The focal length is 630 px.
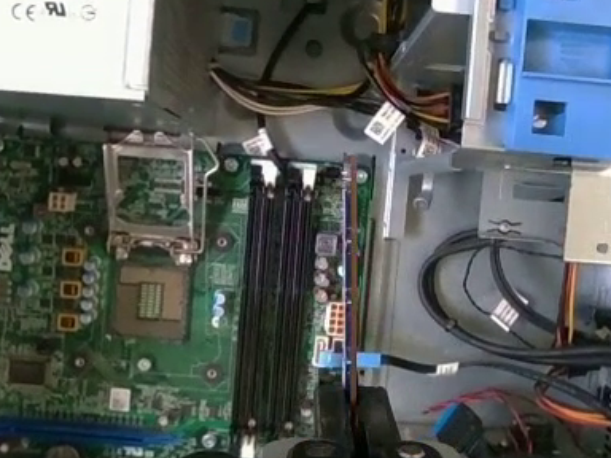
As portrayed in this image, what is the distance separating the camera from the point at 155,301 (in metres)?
0.356

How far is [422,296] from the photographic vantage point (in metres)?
0.364

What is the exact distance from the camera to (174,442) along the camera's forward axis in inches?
14.26

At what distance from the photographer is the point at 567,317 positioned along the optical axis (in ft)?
1.033

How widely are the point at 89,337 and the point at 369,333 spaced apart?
161 mm

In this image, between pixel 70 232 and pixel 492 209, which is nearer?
pixel 492 209

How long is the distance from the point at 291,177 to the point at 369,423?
207mm

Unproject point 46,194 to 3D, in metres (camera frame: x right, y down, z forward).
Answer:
(-0.145, -0.019, 0.352)

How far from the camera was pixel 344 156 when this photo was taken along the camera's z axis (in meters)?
0.360

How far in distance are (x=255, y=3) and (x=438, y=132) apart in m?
0.128

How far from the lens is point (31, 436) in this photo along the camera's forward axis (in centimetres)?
35.5

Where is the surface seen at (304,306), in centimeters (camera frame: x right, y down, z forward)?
(0.0, 4.3, 35.1)

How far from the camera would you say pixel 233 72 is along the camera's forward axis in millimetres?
357

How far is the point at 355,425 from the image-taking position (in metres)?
0.147

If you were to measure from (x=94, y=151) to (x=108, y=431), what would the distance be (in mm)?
157

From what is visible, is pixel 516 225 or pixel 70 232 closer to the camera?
pixel 516 225

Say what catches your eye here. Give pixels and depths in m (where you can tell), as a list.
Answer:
- CPU socket (150,283): 0.355 m
- ram (352,283)
- blue caddy (570,29): 0.200 m

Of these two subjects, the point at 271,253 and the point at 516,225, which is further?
the point at 271,253
